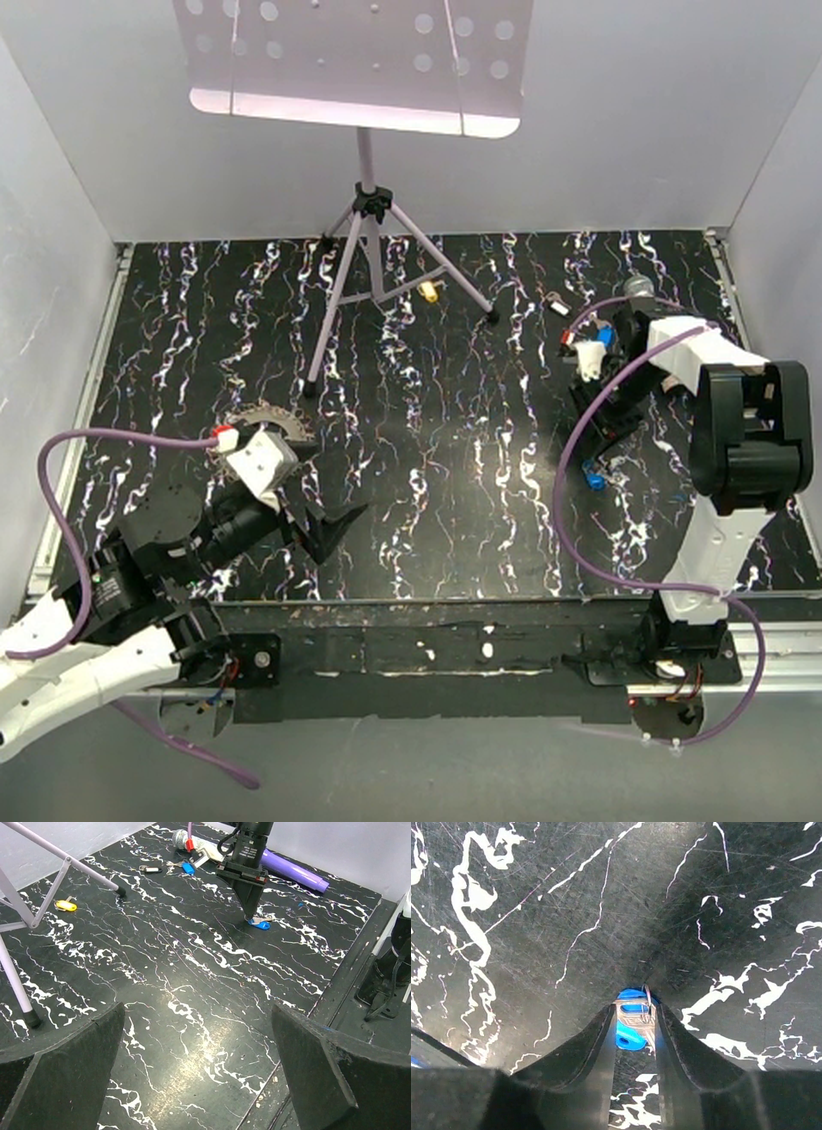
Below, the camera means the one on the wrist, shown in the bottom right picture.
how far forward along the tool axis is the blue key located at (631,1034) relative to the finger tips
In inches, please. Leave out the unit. 0.3
